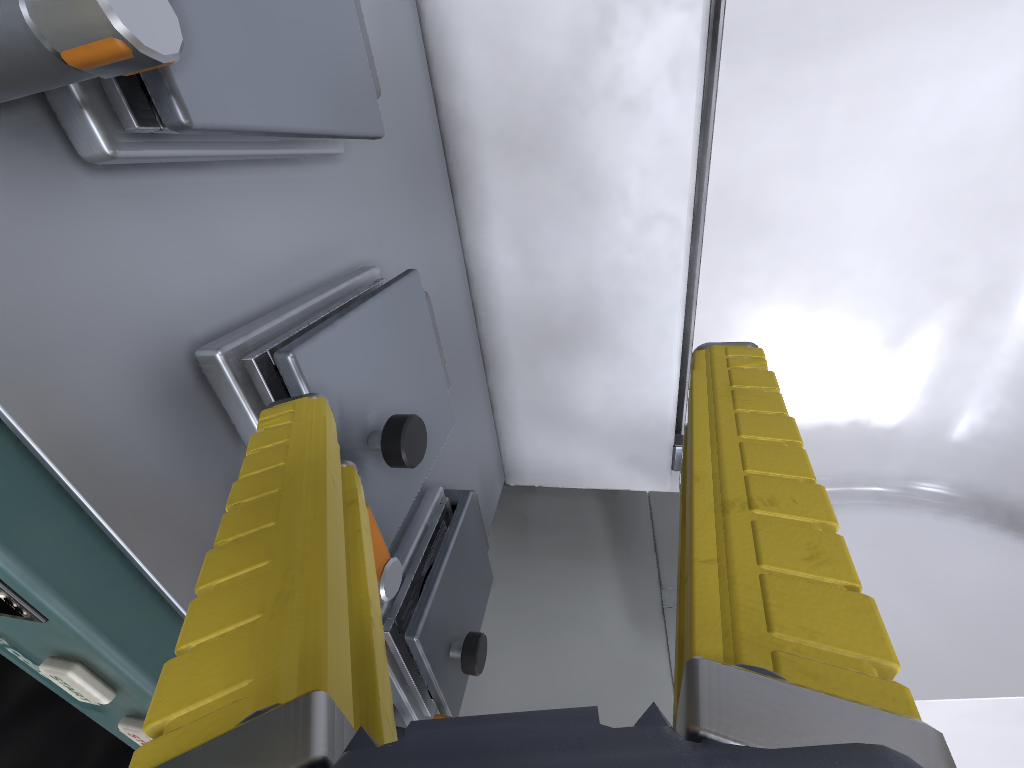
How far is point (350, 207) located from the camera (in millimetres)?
250

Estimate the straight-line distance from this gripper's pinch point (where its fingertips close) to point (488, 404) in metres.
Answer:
0.387

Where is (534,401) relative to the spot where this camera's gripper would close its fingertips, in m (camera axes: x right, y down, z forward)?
(0.030, 0.010, 0.383)

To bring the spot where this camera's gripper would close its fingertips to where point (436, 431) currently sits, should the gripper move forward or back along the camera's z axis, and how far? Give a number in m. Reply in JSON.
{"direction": "forward", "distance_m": 0.125}

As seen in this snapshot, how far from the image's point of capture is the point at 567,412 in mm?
528

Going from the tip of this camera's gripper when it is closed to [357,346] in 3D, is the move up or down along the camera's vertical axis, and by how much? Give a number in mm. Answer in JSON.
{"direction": "up", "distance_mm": 30}

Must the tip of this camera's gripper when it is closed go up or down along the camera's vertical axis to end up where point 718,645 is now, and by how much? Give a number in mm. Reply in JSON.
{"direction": "down", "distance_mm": 23}

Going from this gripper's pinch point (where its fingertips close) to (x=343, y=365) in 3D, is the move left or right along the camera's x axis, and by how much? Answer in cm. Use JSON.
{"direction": "left", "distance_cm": 7.5}

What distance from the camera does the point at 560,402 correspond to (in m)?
0.522

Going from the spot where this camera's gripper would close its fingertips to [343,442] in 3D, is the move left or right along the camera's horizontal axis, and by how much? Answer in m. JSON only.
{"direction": "left", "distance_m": 0.074}

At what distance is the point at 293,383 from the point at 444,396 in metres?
0.137

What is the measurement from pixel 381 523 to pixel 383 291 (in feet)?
0.396

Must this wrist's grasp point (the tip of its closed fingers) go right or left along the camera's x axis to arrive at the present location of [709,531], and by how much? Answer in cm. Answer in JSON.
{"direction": "right", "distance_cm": 3.4}

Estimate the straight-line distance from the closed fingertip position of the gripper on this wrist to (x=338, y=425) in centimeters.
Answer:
8.0

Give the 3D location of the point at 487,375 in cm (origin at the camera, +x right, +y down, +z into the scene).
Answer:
(-3.2, -1.1, 52.4)

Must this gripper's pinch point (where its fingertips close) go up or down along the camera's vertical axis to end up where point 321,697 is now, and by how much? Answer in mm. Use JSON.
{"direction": "down", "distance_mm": 29}

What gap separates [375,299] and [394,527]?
122mm

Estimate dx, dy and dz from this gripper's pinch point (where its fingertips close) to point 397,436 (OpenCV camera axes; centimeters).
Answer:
(-5.2, 1.1, 3.4)

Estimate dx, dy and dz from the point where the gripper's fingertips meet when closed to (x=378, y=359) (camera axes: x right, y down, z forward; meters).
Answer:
(-0.068, -0.025, 0.058)

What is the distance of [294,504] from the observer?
89 millimetres
